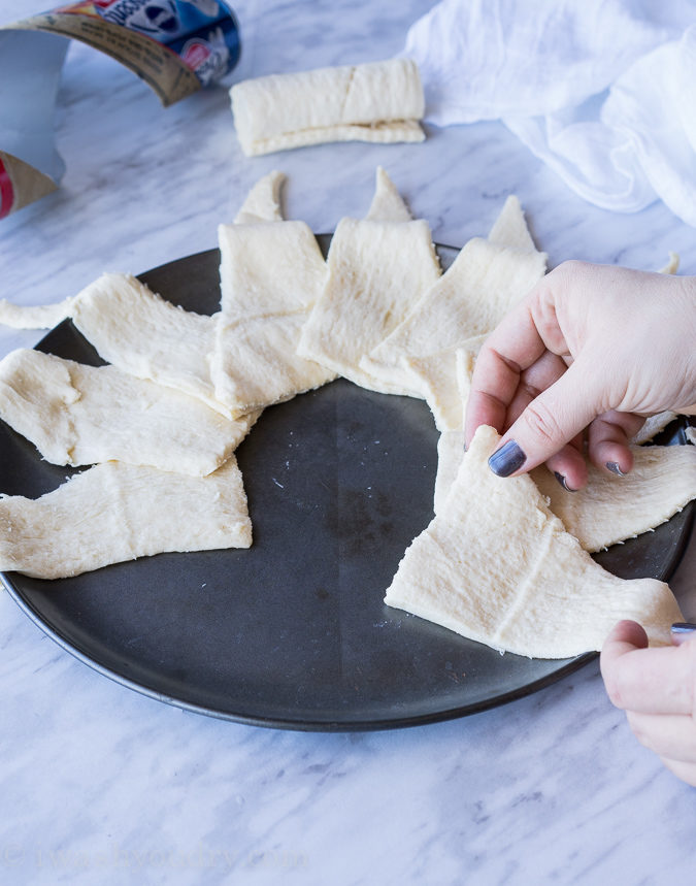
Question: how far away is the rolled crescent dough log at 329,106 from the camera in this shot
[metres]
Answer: 0.904 m

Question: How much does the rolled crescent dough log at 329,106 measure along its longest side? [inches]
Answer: 4.9 in

